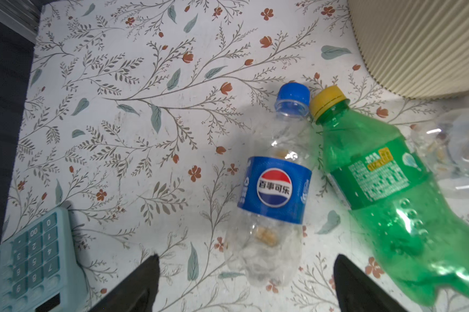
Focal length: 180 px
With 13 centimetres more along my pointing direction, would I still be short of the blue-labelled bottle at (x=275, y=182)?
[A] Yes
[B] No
[B] No
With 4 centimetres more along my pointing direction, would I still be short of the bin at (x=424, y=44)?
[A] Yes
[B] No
[A] Yes
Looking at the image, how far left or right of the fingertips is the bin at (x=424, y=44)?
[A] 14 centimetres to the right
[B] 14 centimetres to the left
[A] 14 centimetres to the right
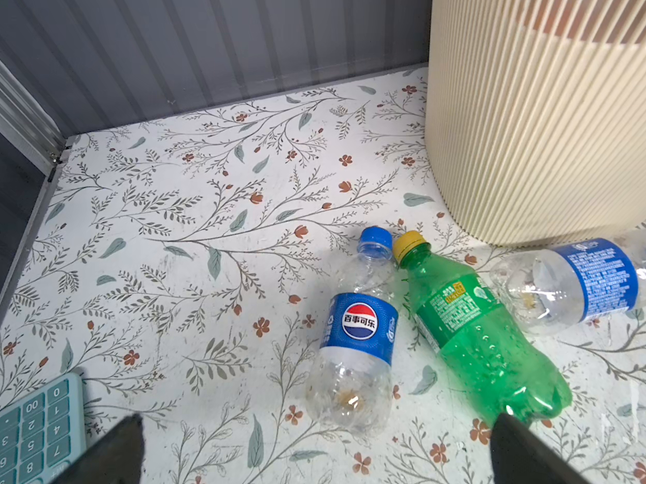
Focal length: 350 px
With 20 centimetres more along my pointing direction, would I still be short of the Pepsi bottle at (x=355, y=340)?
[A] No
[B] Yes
[A] No
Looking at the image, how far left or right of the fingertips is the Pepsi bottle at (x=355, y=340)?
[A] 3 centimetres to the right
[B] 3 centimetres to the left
[A] 3 centimetres to the right
